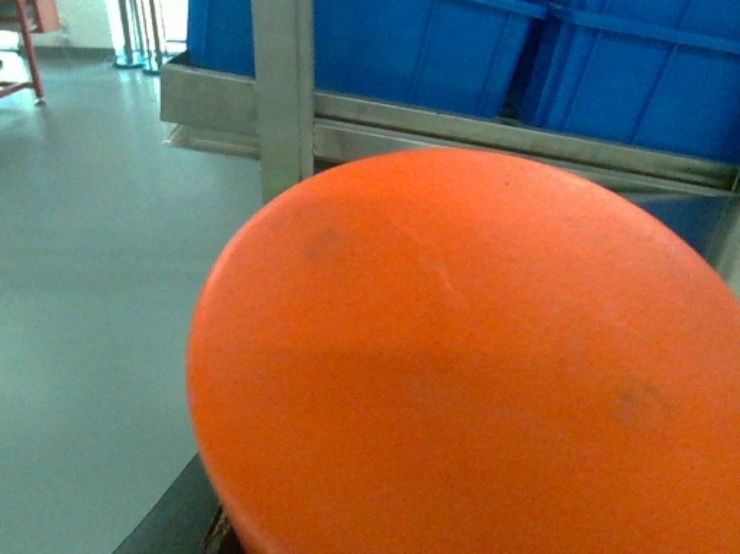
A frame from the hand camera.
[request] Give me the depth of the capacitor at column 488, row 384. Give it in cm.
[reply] 6 cm
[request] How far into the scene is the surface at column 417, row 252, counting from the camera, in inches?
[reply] 3 in
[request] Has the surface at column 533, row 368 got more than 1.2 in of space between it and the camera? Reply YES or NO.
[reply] YES
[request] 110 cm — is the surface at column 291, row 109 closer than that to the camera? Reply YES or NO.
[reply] YES
